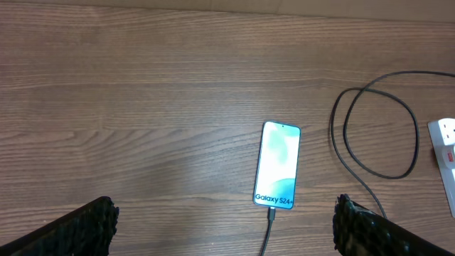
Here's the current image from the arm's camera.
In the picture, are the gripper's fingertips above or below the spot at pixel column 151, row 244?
Above.
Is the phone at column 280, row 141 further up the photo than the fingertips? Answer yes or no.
Yes.
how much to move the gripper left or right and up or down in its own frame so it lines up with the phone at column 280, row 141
4.0 inches to the right / 5.8 inches down.
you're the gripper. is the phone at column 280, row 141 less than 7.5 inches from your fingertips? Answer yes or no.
No.
